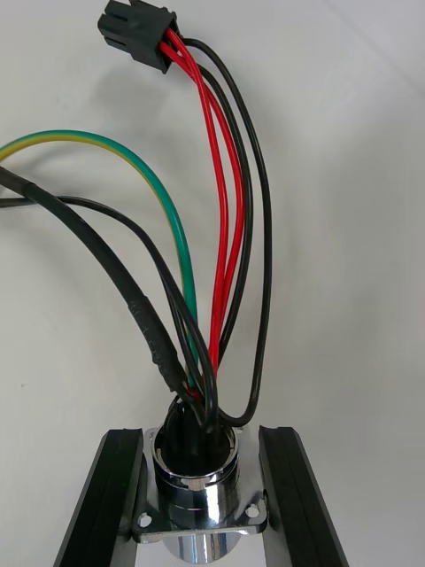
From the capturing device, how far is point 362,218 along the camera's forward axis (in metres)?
0.127

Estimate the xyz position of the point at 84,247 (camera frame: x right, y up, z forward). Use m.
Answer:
(-0.047, 0.013, 0.130)

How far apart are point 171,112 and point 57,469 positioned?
5.53 inches

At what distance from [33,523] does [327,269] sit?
145 millimetres

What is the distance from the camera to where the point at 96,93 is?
0.129 meters

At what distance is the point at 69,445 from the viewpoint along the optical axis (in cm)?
12.9

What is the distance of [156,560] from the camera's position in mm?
128

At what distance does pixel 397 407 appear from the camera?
12.6 cm

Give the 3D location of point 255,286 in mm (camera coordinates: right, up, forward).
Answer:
(17, -2, 128)

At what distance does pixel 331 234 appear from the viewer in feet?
0.416

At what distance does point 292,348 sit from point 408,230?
0.198 ft

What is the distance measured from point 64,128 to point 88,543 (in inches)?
5.10

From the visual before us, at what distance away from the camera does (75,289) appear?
130 mm

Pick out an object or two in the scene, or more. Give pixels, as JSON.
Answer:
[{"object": "black plug", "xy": [135, 33]}]

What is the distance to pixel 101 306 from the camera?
13.0cm
